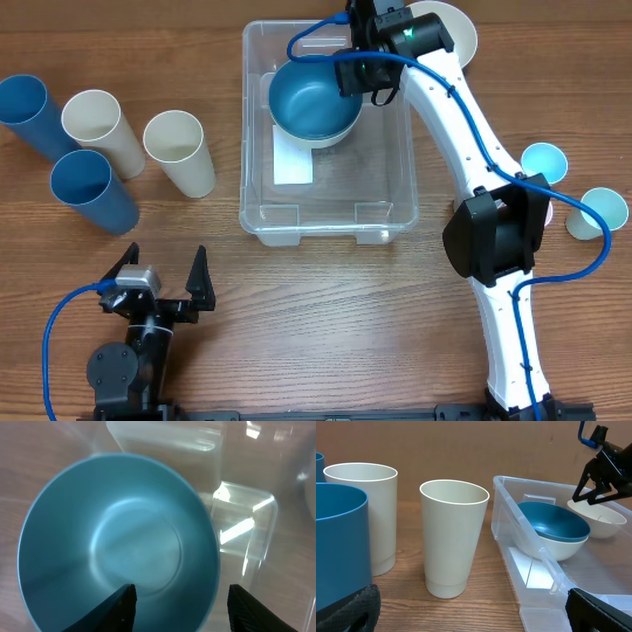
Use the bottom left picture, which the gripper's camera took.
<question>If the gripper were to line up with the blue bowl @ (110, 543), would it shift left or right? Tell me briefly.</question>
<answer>Horizontally, the blue bowl @ (110, 543) is offset from the gripper to the left.</answer>
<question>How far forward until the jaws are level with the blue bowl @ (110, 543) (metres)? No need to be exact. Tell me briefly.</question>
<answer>To be level with the blue bowl @ (110, 543), the gripper must still advance 0.10 metres.</answer>
